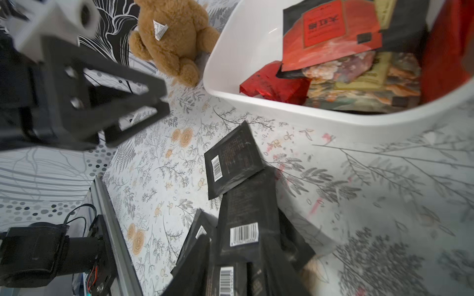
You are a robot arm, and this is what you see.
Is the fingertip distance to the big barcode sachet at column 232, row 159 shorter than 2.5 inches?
nope

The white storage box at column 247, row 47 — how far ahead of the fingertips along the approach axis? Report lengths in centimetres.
Approx. 23.9 centimetres.

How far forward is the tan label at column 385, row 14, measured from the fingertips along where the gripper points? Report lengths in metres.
Approx. 0.111 metres.

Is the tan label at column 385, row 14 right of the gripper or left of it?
That's right.

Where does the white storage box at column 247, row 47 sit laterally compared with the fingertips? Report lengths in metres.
0.018 metres right to line up with the white storage box at column 247, row 47.

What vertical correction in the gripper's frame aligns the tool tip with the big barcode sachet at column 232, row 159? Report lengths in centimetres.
The up/down move of the end effector in its own frame that lines it up with the big barcode sachet at column 232, row 159 is 2.7 centimetres down.

